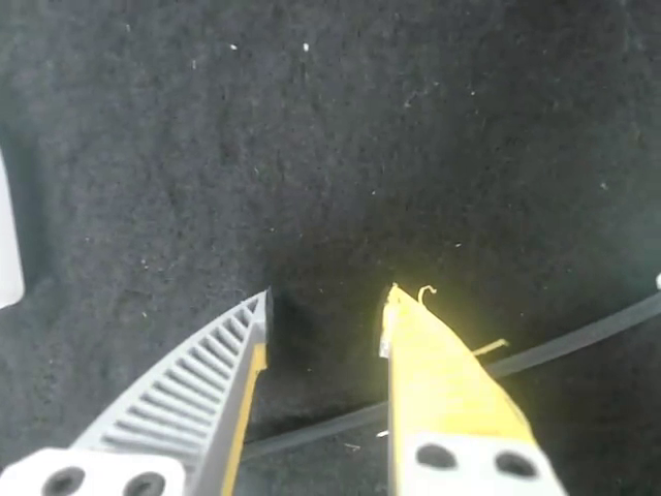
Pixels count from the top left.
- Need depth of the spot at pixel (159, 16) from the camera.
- 123 mm.
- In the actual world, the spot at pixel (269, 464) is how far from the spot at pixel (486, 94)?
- 117 mm.
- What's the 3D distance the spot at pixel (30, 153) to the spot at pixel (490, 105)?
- 123 mm.
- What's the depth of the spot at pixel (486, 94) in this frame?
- 125 mm.
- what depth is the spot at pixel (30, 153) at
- 125 mm.
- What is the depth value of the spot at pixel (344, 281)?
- 128 mm.
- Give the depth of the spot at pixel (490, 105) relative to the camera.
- 125 mm.
